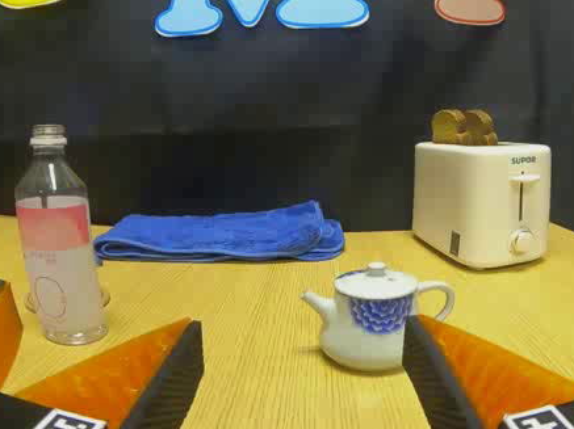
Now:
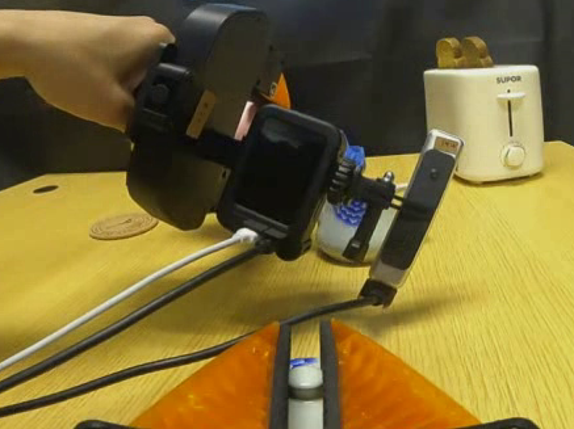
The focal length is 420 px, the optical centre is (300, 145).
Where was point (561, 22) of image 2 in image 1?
[553, 97]
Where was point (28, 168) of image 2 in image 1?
out of view
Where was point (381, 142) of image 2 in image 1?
[354, 217]
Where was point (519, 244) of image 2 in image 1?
[550, 345]
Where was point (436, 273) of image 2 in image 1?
hidden
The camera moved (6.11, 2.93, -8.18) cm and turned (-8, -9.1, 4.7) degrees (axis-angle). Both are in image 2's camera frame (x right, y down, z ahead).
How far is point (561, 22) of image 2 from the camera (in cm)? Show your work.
Same point in image 1: (553, 97)
Lens distortion: too large to triangulate
Depth by eye ≈ 64.2 cm
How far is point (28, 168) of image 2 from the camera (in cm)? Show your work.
Same point in image 1: out of view, so can't triangulate
Depth by eye ≈ 85.2 cm
